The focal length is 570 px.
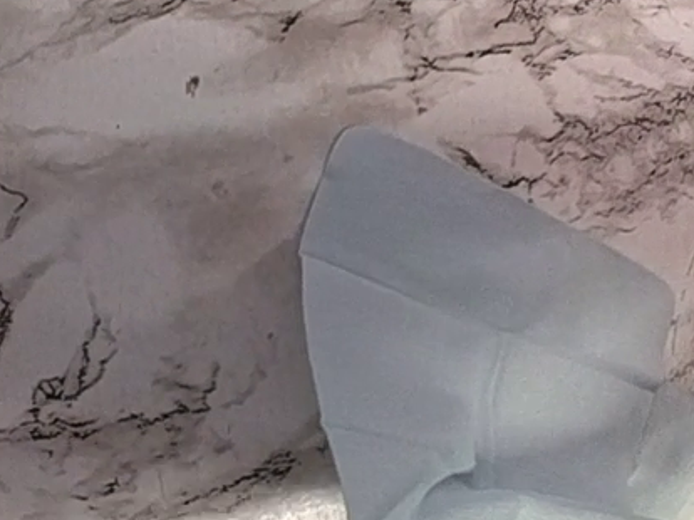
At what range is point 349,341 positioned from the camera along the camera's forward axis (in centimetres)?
14.6

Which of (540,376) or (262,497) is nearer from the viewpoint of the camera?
(262,497)

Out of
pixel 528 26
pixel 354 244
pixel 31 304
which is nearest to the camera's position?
pixel 31 304

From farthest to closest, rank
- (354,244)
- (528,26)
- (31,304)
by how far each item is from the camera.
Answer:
(528,26) > (354,244) > (31,304)

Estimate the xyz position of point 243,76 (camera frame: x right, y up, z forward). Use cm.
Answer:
(-2.7, 4.8, 14.1)

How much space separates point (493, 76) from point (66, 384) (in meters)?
0.148

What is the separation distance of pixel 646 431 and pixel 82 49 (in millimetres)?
213

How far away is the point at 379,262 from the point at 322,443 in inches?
1.97

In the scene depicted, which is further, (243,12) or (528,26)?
(528,26)

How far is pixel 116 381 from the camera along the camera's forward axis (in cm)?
12.9

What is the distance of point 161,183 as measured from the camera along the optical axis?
0.134 meters

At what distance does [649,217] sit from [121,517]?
190mm

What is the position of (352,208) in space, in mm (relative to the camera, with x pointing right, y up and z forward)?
(2, 13, 148)

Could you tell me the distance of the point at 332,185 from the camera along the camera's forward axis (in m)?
0.146

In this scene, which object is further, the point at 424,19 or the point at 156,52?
the point at 424,19

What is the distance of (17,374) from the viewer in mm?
122

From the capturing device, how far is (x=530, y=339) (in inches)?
6.32

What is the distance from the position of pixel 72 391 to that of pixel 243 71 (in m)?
0.092

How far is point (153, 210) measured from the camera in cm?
13.4

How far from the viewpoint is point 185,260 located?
13.5 centimetres

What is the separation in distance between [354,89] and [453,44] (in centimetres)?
3.6

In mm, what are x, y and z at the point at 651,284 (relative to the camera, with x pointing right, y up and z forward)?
(106, -8, 178)

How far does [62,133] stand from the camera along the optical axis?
127 mm
